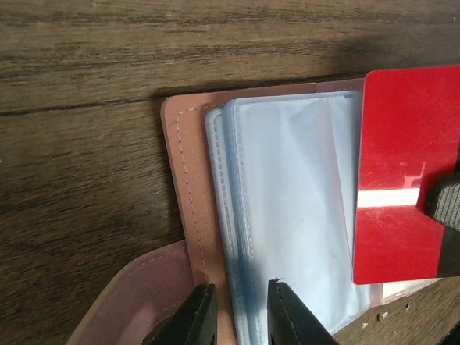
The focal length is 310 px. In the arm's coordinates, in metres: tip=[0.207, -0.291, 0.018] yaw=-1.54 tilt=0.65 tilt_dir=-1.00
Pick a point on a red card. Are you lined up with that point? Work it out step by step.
Red card: pixel (426, 117)
Spot straight below the gripper: (238, 298)
Offset right in the image: about 0.065 m
Offset up in the image: about 0.058 m
Image right, in the arm's axes = (cos(yaw), sin(yaw)) = (cos(-1.54), sin(-1.54)) = (0.031, -1.000)
Image up, in the arm's axes = (-sin(yaw), cos(yaw)) = (1.000, 0.031)
Move = offset right * image right + offset up * image up = 0.065 * (0.031, -1.000) + 0.058 * (1.000, 0.031) = (0.060, -0.063) m
Goal = tip + move = (0.207, -0.291) + (0.060, -0.063) = (0.267, -0.354) m
Distance to move = sqrt(0.060^2 + (-0.063)^2) = 0.087 m
Lined up (within 0.02 m)? 0.087 >= 0.02, so no
